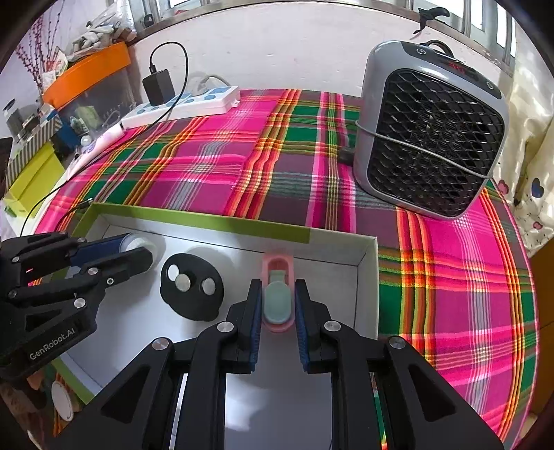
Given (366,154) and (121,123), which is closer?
(366,154)

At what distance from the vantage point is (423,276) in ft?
0.413

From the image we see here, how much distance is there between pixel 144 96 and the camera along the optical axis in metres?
0.433

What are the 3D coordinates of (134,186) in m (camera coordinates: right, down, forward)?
(-0.163, -0.053, 0.205)

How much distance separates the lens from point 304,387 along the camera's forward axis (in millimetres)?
96

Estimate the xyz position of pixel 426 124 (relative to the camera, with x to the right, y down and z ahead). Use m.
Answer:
(0.095, -0.068, 0.096)

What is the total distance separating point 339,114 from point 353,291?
260 mm

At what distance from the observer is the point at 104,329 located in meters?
0.115

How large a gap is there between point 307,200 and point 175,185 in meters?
0.132

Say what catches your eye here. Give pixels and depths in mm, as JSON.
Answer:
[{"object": "grey heater", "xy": [429, 142], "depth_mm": 103}, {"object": "pink clip", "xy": [277, 294], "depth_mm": 107}, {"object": "black disc", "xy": [191, 290], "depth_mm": 117}]

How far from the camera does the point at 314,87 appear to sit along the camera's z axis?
36.7 centimetres

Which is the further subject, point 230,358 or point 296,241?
point 296,241

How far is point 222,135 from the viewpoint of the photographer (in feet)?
0.810

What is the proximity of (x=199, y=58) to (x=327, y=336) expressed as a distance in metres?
0.549

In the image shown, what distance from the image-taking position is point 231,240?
0.141 m

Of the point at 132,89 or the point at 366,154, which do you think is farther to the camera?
the point at 132,89

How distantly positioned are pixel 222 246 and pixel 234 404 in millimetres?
108

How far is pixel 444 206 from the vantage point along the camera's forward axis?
0.423ft
